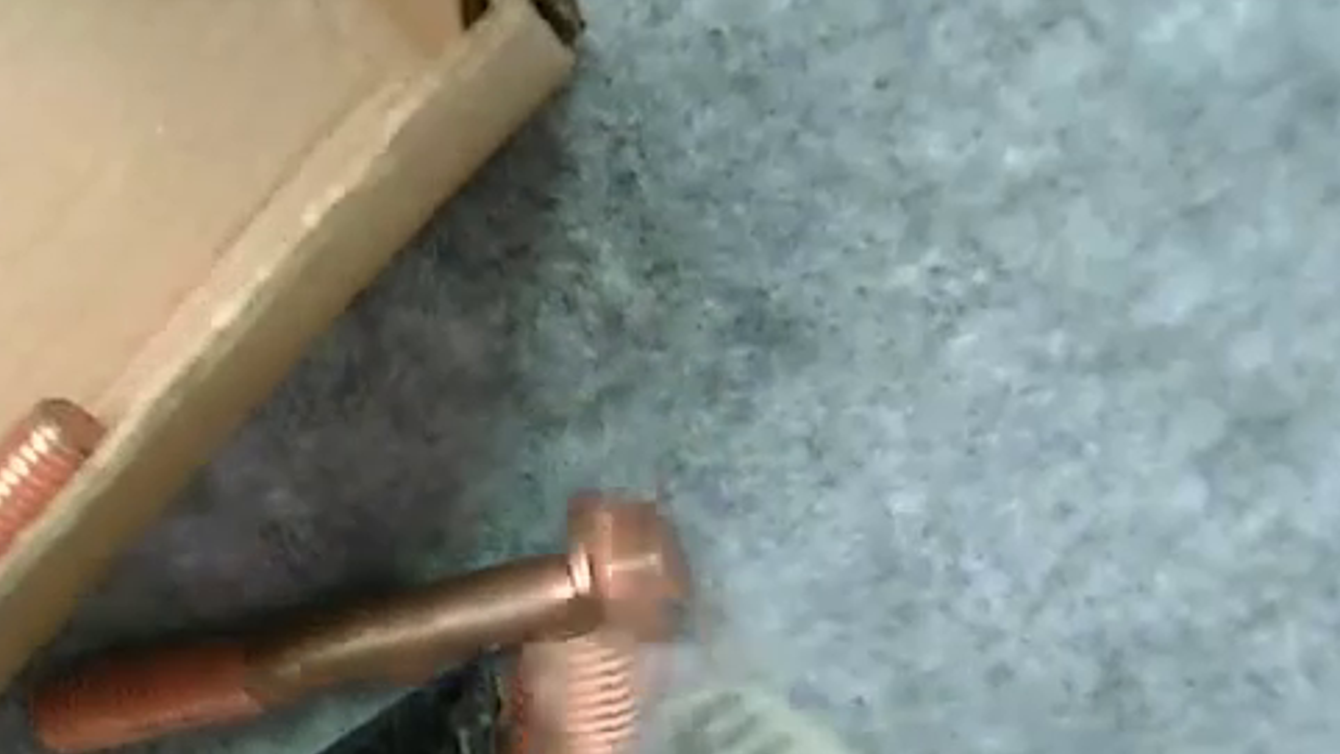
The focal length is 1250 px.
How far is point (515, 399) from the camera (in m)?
0.132
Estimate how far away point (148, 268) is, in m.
0.130
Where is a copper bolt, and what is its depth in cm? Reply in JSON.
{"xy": [618, 571], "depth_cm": 12.6}
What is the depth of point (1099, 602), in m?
0.133
